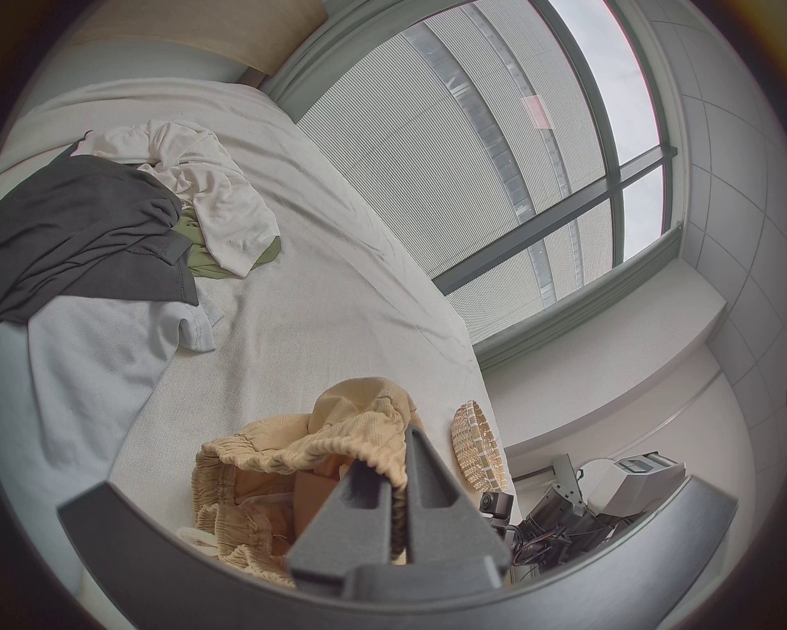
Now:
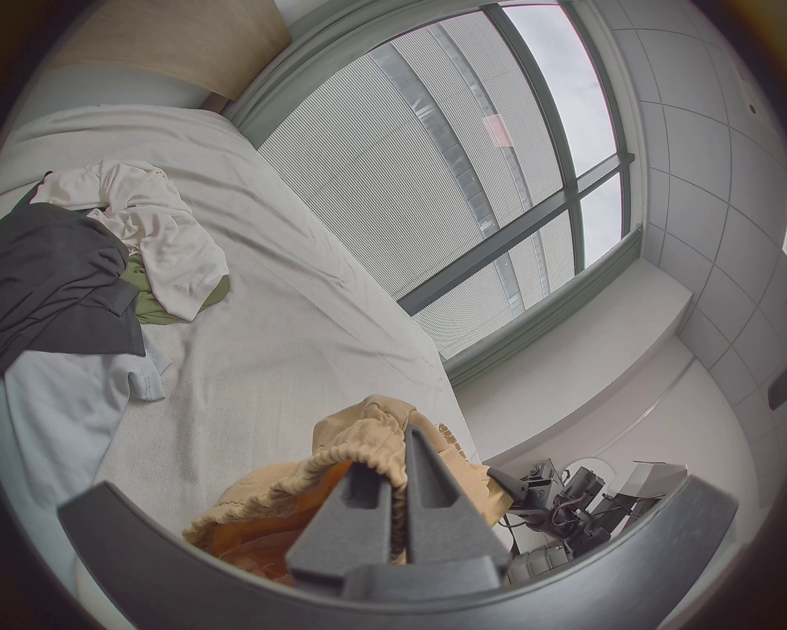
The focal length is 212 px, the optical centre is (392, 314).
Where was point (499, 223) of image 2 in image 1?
[536, 208]
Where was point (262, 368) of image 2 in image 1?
[312, 328]
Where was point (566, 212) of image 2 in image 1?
[607, 201]
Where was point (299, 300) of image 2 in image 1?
[344, 268]
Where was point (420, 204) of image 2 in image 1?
[458, 183]
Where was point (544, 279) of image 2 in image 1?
[579, 271]
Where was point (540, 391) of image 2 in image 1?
[564, 384]
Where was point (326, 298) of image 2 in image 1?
[368, 269]
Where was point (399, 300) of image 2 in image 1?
[432, 279]
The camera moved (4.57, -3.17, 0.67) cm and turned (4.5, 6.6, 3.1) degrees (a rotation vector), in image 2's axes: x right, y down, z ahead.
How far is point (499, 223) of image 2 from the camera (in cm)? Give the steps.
Match in image 1: (536, 208)
Lens distortion: too large to triangulate
Depth ≈ 134.4 cm
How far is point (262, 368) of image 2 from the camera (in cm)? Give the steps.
Match in image 1: (312, 328)
Lens distortion: too large to triangulate
Depth ≈ 29.9 cm
